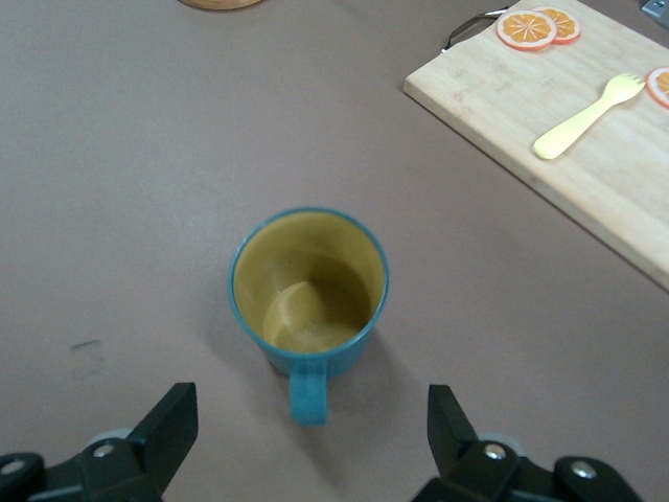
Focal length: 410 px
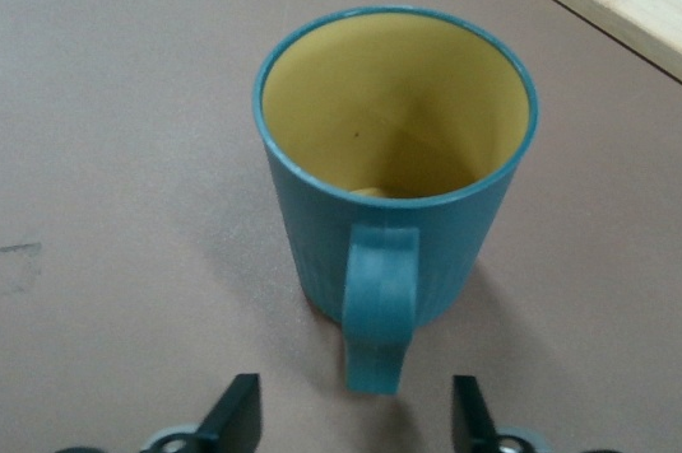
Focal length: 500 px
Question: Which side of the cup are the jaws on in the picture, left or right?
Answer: left

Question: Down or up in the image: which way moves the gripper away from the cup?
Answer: down

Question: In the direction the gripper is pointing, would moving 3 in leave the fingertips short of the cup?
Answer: no

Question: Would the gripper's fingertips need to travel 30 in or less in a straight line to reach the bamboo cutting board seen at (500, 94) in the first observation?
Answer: yes

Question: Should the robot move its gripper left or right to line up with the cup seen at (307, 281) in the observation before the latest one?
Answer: left

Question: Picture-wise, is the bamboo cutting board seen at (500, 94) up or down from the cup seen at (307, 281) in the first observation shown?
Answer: up

